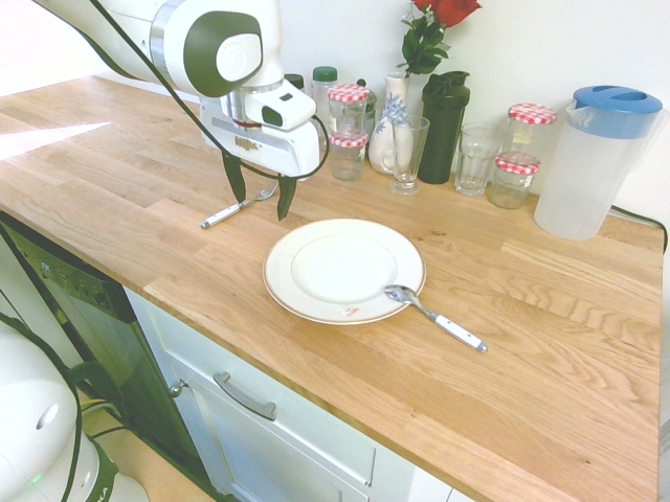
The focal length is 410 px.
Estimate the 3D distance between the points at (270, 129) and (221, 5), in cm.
15.7
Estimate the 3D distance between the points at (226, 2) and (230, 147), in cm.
22.6
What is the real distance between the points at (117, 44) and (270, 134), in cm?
20.1
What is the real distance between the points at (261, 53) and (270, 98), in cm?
6.6
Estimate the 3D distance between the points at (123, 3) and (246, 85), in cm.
14.9
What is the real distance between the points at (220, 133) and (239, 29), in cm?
21.5
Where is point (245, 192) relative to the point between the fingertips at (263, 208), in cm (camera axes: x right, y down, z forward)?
-3.2, -2.8, 0.9
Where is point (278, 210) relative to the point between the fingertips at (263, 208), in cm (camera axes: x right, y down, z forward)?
3.1, 0.7, -3.6
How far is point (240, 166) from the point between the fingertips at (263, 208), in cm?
7.7
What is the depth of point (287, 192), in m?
0.63
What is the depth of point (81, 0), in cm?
39.8
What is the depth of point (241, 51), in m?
0.44
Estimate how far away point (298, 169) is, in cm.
57.3
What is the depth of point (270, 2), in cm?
47.2
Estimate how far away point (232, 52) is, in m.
0.43
